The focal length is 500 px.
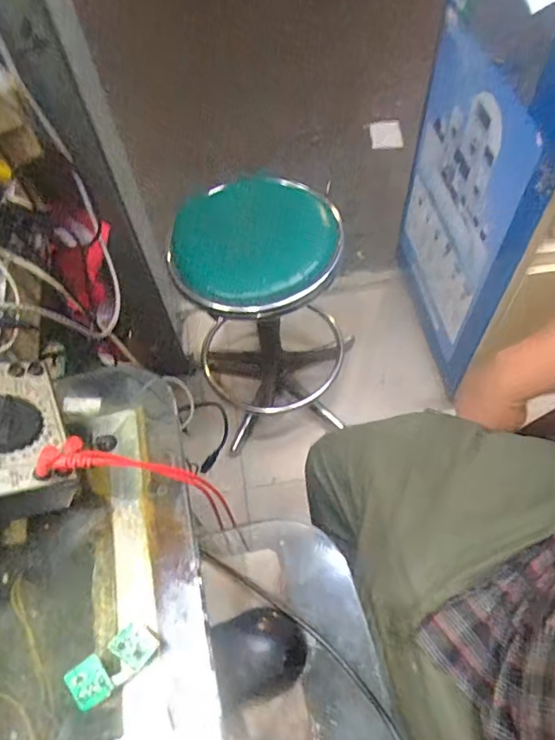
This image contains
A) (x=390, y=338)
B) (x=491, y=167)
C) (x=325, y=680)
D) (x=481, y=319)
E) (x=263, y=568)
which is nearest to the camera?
(x=325, y=680)

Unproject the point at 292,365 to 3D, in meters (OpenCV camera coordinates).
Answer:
(0.042, -0.013, 1.375)

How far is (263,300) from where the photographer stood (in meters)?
0.85

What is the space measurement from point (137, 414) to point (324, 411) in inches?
36.32

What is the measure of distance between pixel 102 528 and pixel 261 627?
0.15 meters

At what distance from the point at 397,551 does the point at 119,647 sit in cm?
33.3

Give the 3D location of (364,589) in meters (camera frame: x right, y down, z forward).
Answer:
(0.093, 0.234, 0.532)

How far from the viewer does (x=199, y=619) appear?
31.7cm

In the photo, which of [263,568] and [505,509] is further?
[505,509]

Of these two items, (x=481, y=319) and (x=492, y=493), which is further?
(x=481, y=319)

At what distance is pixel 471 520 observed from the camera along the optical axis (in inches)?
20.54

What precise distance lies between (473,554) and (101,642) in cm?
36.1

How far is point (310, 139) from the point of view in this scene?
2.62m

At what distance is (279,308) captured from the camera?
866 millimetres

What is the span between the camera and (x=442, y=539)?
0.53m

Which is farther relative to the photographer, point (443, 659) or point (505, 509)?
point (505, 509)

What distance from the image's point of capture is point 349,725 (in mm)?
380

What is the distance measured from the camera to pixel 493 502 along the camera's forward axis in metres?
0.52

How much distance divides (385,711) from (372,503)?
218 mm

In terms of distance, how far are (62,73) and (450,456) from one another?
741mm

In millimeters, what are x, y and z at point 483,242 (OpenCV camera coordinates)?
(400, -247, 967)

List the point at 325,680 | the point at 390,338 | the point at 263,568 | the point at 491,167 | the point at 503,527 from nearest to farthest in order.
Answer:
the point at 325,680 < the point at 263,568 < the point at 503,527 < the point at 491,167 < the point at 390,338

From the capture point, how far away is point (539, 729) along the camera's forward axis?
0.33 metres
